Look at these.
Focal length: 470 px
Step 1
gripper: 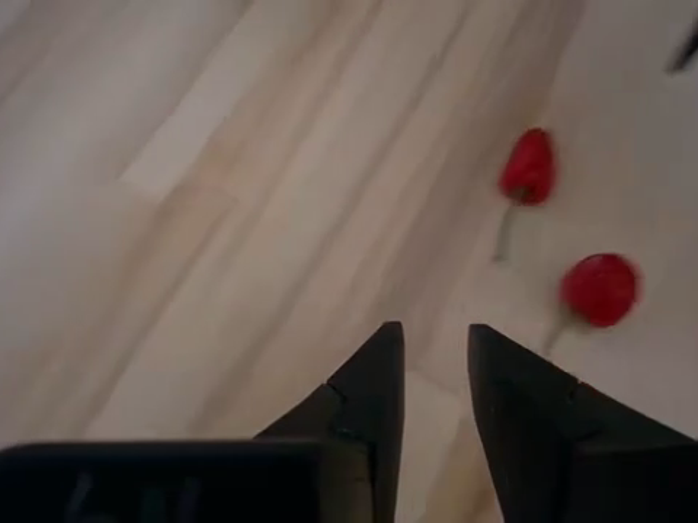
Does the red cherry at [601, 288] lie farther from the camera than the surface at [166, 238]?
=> no
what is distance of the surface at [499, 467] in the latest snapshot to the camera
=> 3.2 inches
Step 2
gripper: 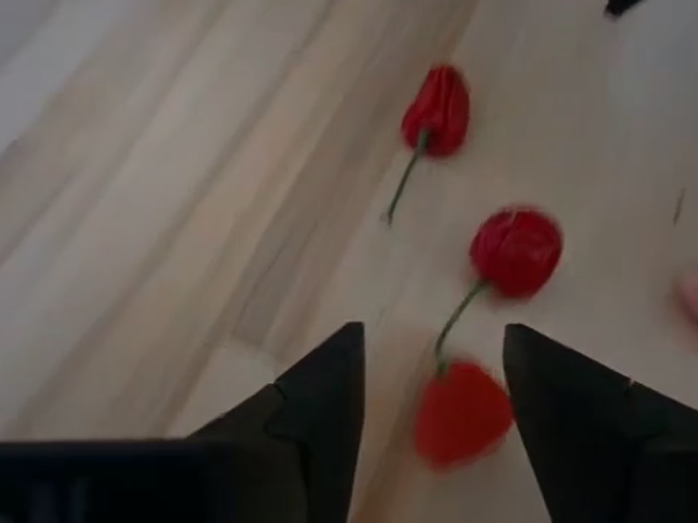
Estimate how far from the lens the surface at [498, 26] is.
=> 6.9 inches
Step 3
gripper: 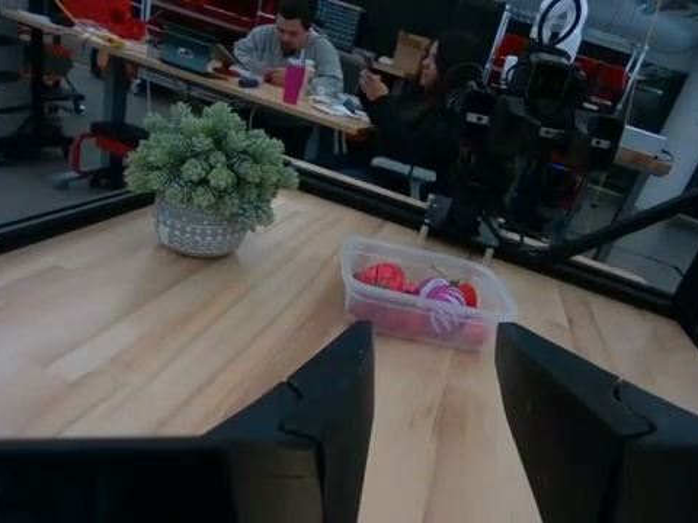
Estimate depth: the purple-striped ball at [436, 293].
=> 17.9 inches
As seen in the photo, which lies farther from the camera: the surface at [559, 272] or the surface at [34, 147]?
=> the surface at [34, 147]
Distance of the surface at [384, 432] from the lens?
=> 13.0 inches
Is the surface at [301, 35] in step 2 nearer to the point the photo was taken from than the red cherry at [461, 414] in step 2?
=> no
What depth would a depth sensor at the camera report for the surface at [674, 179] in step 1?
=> 7.3 inches
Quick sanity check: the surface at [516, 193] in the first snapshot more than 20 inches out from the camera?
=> no
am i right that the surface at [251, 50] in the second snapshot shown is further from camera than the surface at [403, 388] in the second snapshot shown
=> yes
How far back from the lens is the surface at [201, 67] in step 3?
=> 84.5 inches
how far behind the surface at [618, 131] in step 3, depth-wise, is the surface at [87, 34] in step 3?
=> 71.5 inches
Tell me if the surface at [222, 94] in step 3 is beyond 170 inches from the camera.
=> no
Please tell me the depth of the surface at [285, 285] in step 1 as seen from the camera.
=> 7.1 inches
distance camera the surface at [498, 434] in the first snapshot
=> 3.2 inches
